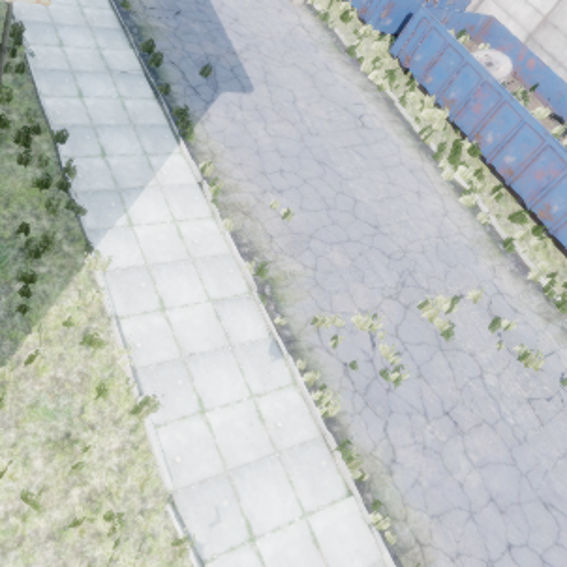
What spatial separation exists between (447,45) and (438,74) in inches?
40.0

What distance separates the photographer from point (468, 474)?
1256 centimetres

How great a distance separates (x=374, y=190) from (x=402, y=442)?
7001 millimetres

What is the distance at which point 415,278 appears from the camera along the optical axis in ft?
49.9

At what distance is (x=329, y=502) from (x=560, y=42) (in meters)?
21.5

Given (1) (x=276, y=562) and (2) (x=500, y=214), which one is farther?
(2) (x=500, y=214)

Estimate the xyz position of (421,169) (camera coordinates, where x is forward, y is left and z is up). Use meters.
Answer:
(18.35, -4.15, 3.58)

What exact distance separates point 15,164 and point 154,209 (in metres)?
3.00

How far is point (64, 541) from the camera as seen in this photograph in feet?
28.5

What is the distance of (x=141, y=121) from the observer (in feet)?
46.1

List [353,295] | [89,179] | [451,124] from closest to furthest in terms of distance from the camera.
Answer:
[89,179], [353,295], [451,124]

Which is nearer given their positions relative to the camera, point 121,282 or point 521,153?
point 121,282

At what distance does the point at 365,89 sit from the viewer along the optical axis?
784 inches

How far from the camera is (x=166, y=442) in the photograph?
10090 millimetres

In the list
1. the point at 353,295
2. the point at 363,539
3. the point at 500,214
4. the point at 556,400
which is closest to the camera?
the point at 363,539

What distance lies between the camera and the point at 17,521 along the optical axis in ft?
27.3

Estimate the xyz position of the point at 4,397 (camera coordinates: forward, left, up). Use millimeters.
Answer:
(8876, 4064, -1572)

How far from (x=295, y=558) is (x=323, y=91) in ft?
43.9

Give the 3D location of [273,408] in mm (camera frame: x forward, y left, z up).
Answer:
(11345, 235, -2081)

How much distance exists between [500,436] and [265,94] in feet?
34.3

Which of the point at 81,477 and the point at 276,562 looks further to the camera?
the point at 276,562

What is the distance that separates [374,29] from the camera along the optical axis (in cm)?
2258

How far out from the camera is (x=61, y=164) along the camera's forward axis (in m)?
12.0
